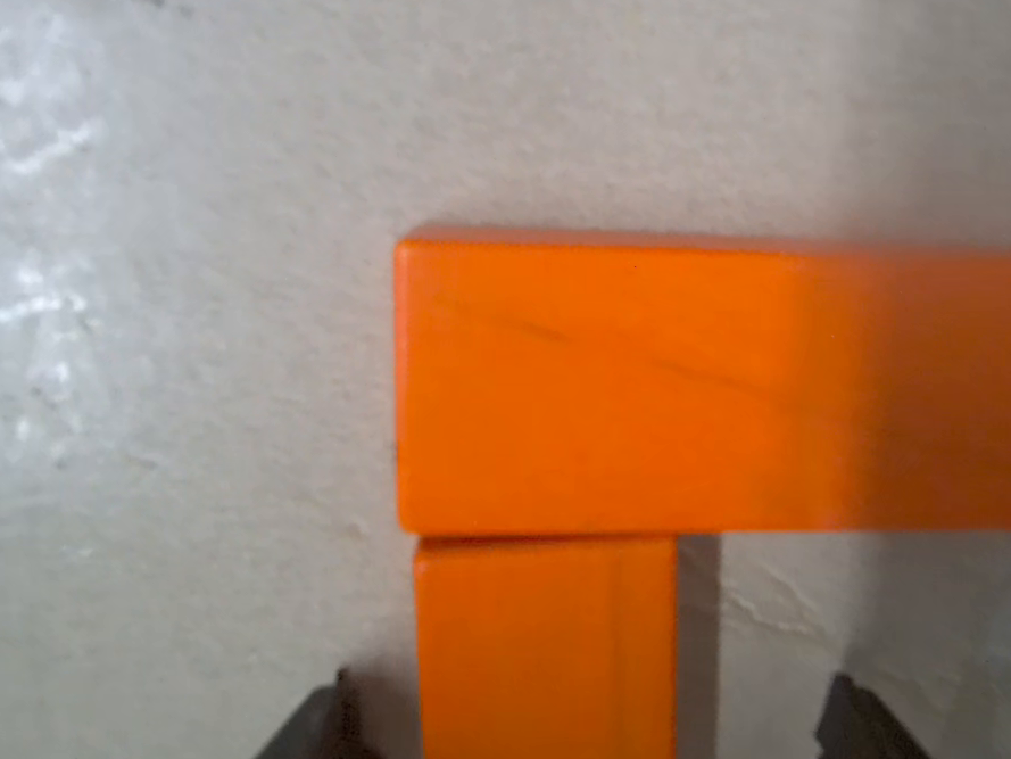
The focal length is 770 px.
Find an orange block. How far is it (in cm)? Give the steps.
Location: (639, 385)
Opposite edges: (806, 242), (806, 529)
Size in pixels = 529 - 242 = 287 px
Actual size ≈ 2.9 cm
Distance from the camera = focal length * actual size / size in pixels = 770 * 2.9 / 287 = 7.8 cm
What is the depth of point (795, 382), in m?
0.082
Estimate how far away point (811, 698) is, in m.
0.105
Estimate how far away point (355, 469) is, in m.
0.092
